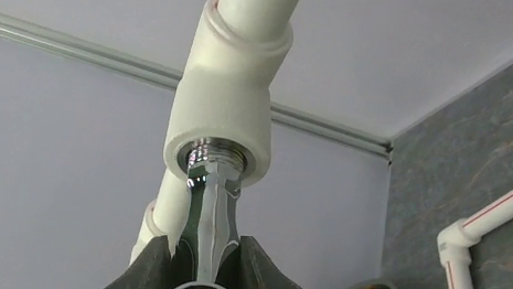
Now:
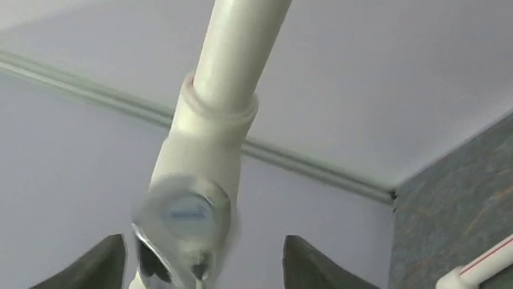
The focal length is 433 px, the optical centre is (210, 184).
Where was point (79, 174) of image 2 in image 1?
[62, 136]
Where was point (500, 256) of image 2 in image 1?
[506, 211]
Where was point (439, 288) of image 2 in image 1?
[441, 240]
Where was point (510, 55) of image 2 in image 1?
out of view
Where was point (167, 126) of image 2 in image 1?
[152, 81]
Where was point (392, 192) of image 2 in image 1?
[387, 144]
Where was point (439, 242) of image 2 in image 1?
[438, 195]
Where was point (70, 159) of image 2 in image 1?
[50, 120]
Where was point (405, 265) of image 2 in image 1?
[402, 219]
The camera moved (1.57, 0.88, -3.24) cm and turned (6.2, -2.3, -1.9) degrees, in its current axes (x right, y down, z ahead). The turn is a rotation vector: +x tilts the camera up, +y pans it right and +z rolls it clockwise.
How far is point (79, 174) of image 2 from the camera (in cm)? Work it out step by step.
Match in image 1: (62, 136)
Lens distortion: small
Without the rotation = (62, 136) rotated by (-6.2, 2.3, 1.9) degrees = (83, 179)
Parallax in y = 179 - 174 = 5 px, too small to triangulate
Depth ≈ 81.0 cm
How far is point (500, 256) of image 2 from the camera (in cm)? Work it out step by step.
Match in image 1: (506, 211)
Lens distortion: small
Without the rotation = (506, 211) rotated by (-6.2, 2.3, 1.9) degrees = (535, 271)
Parallax in x = 535 - 500 = 35 px
Pixels from centre = 535 - 210 = 325 px
Depth = (focal length · move right - pixels from centre · move ahead) / parallax = (433 · 1.57 - 325 · (-3.24)) / 35 = (679.81 - (-1053)) / 35 = 1732.81 / 35 = 49.5 cm
